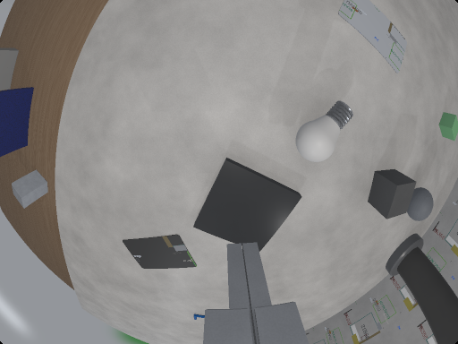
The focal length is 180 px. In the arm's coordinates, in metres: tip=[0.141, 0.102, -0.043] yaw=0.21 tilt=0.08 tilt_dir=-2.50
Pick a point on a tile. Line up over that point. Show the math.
Tile: at (245, 205)
Where the gripper would land: (240, 217)
Error right in the image: about 0.005 m
Error up in the image: about 0.012 m
Image right, in the arm's axes = (cos(yaw), sin(yaw)) = (cos(0.21), sin(0.21)) = (0.978, 0.208)
Image up, in the arm's axes = (-sin(yaw), cos(yaw)) = (-0.208, 0.978)
Move = error right * image right + error up * image up = 0.005 * (0.978, 0.208) + 0.012 * (-0.208, 0.978) = (0.002, 0.013) m
Goal = tip + move = (0.141, 0.102) + (0.002, 0.013) = (0.143, 0.115) m
Distance to move = sqrt(0.002^2 + 0.013^2) = 0.013 m
Lined up before moving (within 0.02 m)? 0.013 < 0.02, so yes
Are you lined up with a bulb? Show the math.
Bulb: at (323, 133)
Where the gripper would land: (240, 217)
Error right in the image: about 0.054 m
Error up in the image: about 0.077 m
Image right, in the arm's axes = (cos(yaw), sin(yaw)) = (cos(0.21), sin(0.21)) = (0.978, 0.208)
Image up, in the arm's axes = (-sin(yaw), cos(yaw)) = (-0.208, 0.978)
Move = error right * image right + error up * image up = 0.054 * (0.978, 0.208) + 0.077 * (-0.208, 0.978) = (0.037, 0.087) m
Goal = tip + move = (0.141, 0.102) + (0.037, 0.087) = (0.178, 0.189) m
Distance to move = sqrt(0.037^2 + 0.087^2) = 0.095 m
Lined up (within 0.02 m)? 0.095 >= 0.02, so no
